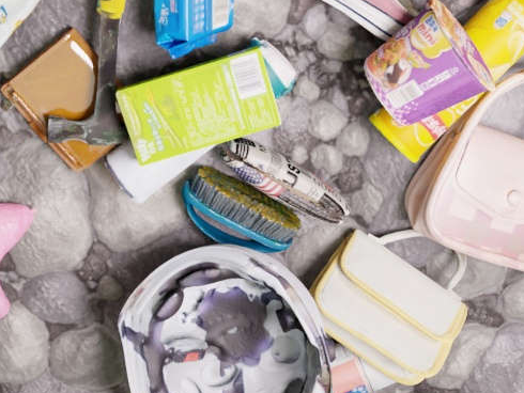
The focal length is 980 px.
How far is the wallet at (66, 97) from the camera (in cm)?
106.6
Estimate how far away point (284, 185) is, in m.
1.068
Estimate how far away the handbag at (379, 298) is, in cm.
112.7
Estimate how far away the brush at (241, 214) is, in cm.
111.2
